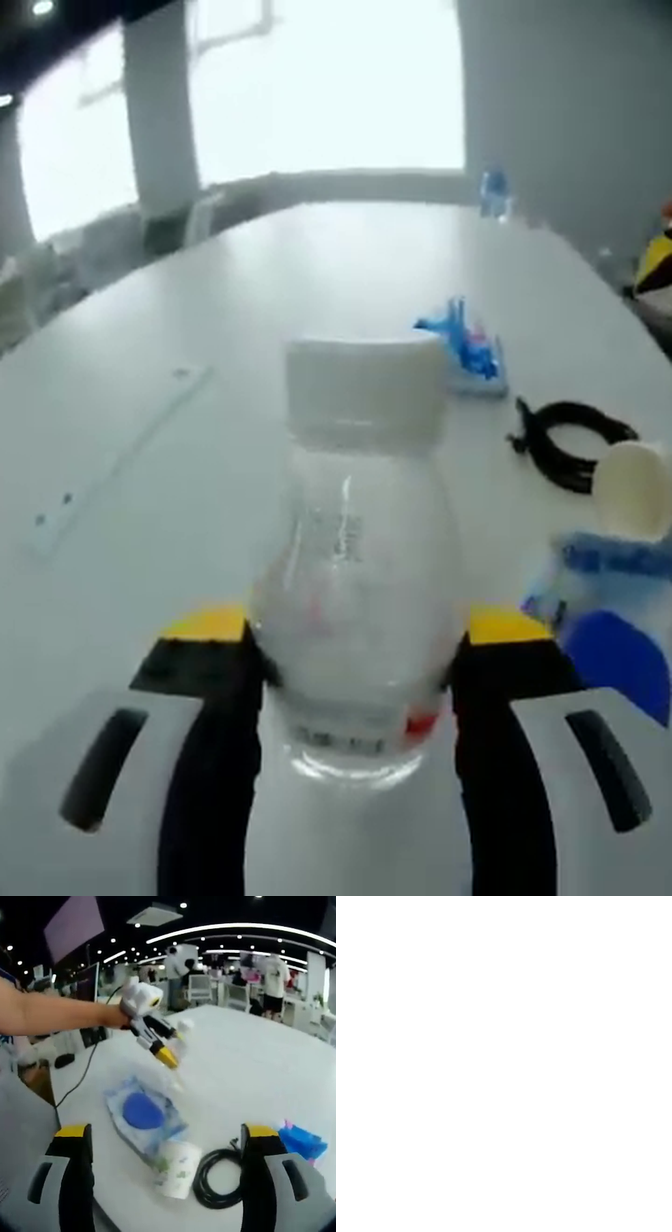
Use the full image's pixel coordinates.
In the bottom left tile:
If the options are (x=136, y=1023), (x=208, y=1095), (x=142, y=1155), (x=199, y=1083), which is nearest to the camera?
(x=142, y=1155)

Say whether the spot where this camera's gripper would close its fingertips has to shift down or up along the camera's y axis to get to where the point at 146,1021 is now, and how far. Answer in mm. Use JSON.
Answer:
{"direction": "up", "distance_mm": 154}

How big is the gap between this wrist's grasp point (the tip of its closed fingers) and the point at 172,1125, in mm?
159

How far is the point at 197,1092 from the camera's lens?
14.05 inches

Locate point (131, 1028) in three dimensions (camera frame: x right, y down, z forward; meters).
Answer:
(-0.077, -0.074, 0.299)

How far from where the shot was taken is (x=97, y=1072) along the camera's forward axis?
0.450m

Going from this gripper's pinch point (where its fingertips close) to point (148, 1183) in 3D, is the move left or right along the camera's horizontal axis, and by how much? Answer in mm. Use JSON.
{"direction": "left", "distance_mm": 38}

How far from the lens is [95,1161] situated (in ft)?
0.690

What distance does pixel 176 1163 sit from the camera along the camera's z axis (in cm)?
16.5

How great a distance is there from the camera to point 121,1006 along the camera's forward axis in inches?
11.27

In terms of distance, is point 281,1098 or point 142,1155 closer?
point 142,1155

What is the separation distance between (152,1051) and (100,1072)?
24.8cm

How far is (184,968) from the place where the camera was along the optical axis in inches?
118.26

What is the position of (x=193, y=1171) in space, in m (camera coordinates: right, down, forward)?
(0.036, 0.149, 0.164)

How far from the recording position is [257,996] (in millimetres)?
2101

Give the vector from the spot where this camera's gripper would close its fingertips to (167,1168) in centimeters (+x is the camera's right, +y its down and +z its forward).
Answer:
(-0.9, 8.6, 3.3)

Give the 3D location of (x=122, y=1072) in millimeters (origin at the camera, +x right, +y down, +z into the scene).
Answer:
(-139, 27, 444)

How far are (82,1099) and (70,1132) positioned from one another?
32.0cm

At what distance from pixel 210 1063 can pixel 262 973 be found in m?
2.576

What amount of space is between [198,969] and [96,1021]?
2993 millimetres

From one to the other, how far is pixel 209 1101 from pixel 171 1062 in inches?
5.08

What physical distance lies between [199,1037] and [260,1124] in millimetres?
446

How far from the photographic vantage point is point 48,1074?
60.7 cm

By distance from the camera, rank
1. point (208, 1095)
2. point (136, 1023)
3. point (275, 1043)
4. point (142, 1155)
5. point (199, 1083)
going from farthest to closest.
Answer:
point (275, 1043) → point (199, 1083) → point (208, 1095) → point (136, 1023) → point (142, 1155)

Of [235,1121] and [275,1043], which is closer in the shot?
[235,1121]

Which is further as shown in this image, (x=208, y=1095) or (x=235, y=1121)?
(x=208, y=1095)

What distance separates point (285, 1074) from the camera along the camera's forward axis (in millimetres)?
369
